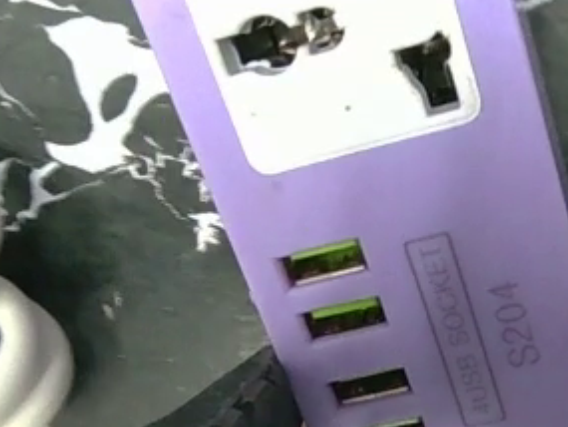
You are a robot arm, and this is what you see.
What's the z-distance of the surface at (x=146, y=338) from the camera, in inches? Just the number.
7.1

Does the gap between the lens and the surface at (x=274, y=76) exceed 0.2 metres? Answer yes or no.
No

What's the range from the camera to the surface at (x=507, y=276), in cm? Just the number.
12.3

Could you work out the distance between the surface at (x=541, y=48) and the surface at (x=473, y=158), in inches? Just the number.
1.6

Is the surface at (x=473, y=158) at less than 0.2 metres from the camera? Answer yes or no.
Yes

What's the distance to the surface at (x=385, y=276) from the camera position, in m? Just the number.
0.125

